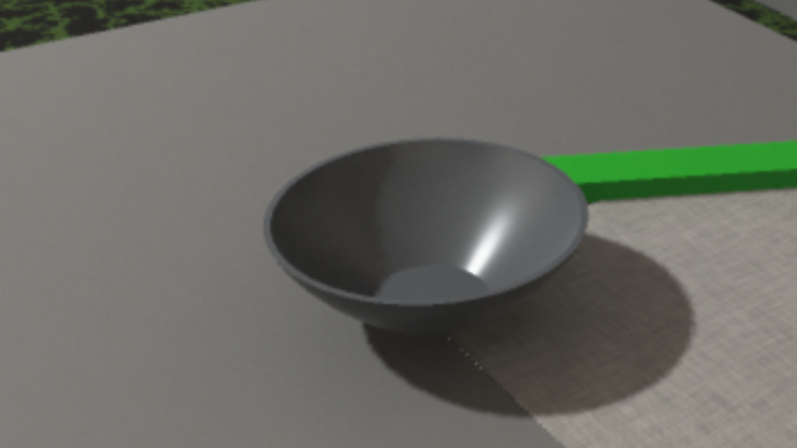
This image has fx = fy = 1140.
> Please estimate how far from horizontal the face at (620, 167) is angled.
0 degrees.
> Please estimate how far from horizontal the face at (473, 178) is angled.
52 degrees.
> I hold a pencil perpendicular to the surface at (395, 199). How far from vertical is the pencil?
47 degrees.
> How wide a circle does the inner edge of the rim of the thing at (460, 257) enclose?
14.1 cm.
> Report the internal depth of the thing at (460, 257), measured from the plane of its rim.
4.8 cm.
